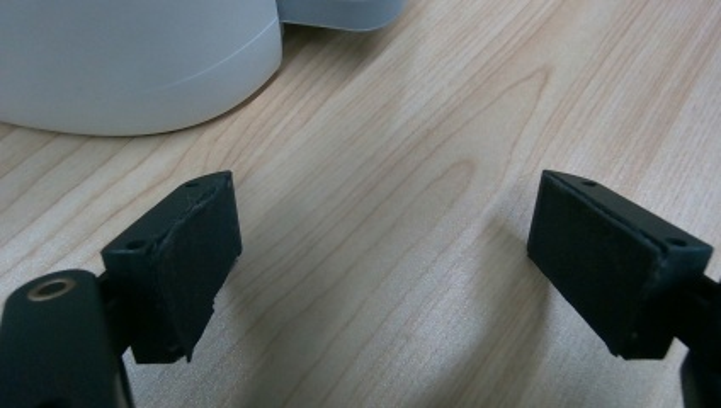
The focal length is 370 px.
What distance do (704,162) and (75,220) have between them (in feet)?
0.624

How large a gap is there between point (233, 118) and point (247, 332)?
67mm

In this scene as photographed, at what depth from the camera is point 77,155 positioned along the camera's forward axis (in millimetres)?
112

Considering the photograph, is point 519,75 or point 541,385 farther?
point 519,75

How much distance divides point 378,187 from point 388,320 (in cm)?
3.8

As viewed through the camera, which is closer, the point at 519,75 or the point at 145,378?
the point at 145,378

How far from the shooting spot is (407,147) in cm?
11.6

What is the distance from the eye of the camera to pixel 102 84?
0.093m

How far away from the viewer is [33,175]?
0.358 feet

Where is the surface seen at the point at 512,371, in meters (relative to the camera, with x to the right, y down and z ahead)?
(0.037, 0.041, 0.090)

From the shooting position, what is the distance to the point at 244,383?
88mm

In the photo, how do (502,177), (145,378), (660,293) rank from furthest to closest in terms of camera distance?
(502,177), (145,378), (660,293)

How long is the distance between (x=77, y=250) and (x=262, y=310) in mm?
55

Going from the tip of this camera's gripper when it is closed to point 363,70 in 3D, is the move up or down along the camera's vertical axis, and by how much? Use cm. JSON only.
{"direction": "up", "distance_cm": 4.2}

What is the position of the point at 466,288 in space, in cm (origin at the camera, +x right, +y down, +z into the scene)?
(2.8, 2.2, 9.8)

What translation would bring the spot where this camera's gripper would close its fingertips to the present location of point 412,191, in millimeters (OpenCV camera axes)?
(11, 1, 2)

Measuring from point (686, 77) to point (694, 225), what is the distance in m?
0.059

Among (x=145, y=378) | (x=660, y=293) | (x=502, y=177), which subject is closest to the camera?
(x=660, y=293)

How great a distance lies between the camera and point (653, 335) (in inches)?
2.58

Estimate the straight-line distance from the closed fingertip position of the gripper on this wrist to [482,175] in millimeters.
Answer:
33

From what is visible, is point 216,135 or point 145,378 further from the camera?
point 216,135

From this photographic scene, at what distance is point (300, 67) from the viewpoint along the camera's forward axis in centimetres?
12.8

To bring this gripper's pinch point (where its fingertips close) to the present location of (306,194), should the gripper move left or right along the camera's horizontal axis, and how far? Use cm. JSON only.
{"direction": "left", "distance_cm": 2.0}

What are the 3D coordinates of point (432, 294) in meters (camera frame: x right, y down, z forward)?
(0.019, 0.024, 0.097)

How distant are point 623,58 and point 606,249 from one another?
0.100 meters

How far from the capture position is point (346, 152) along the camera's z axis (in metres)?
0.115

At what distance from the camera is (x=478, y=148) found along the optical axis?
0.116 meters
